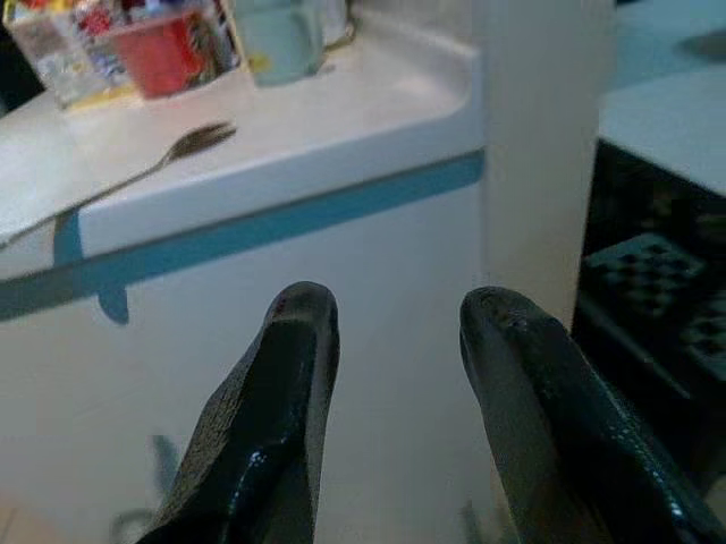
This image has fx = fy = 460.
the surface at <411, 62> depth value: 43.1 cm.
Distance (the surface at <661, 184>, the surface at <411, 62>): 24.2 cm.
the surface at <591, 135> z distance from camera: 37.1 cm.
real distance the surface at <591, 135> to the surface at <275, 35>: 32.8 cm.
depth at the surface at <66, 517>: 53.0 cm.
the surface at <86, 513> distance to camera: 53.3 cm.
